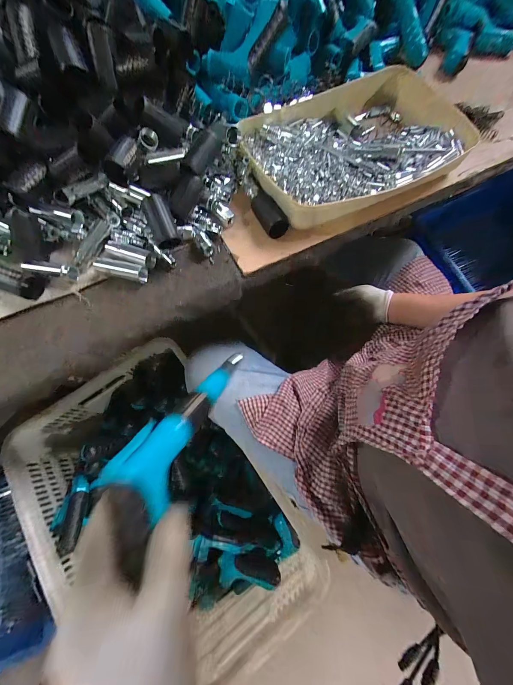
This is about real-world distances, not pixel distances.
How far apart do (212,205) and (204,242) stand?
0.067 metres

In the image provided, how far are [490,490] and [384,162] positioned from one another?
425mm

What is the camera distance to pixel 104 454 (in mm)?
540

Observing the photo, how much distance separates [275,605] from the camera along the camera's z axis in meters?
0.500

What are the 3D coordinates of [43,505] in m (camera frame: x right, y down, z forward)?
(-0.445, 0.339, 0.526)

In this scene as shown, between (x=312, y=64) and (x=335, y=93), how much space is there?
0.086 metres

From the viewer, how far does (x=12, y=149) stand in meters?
0.330

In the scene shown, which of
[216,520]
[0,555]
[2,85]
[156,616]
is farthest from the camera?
[0,555]

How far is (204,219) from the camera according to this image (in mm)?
383

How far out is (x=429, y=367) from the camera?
0.727 feet

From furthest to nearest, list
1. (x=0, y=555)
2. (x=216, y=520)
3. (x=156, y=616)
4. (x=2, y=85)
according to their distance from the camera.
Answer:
(x=0, y=555), (x=216, y=520), (x=2, y=85), (x=156, y=616)

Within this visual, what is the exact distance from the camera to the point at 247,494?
64.2cm

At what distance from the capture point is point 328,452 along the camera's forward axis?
36.7 centimetres

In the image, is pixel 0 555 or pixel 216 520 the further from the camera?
pixel 0 555

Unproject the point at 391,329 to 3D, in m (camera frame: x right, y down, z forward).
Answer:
(0.265, -0.025, 0.497)

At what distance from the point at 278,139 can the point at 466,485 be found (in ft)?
1.636

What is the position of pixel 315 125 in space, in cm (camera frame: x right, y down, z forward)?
(10.4, -38.4, 44.7)

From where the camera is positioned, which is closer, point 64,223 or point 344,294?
point 64,223

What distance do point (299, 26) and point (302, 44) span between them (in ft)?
0.151

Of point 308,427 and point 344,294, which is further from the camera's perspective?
point 344,294

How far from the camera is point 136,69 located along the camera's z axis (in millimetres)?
341

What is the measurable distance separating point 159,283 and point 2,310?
214 mm

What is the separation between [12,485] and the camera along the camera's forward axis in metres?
0.506
